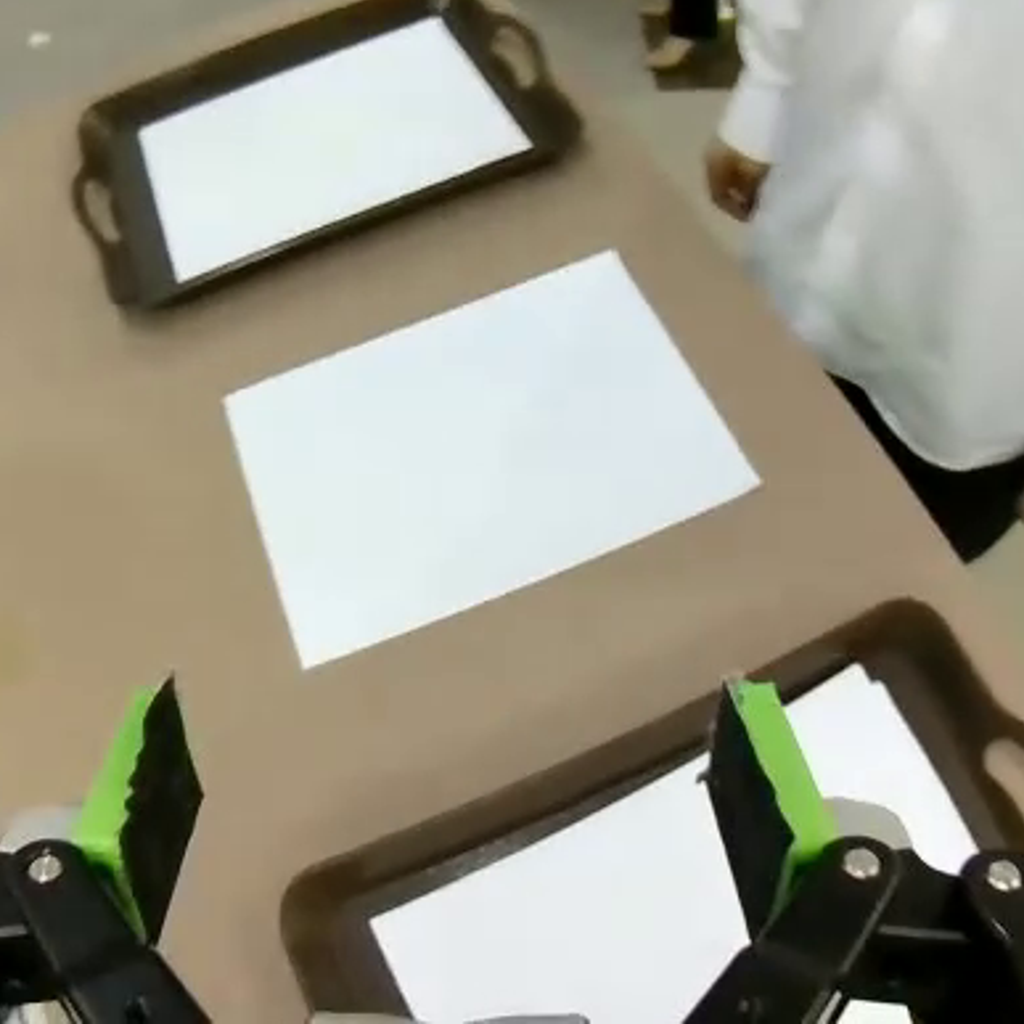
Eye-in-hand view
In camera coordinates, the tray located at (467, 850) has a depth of 46.5 cm.
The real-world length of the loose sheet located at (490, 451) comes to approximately 29.8 cm.
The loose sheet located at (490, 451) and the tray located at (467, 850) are 24.6 cm apart.
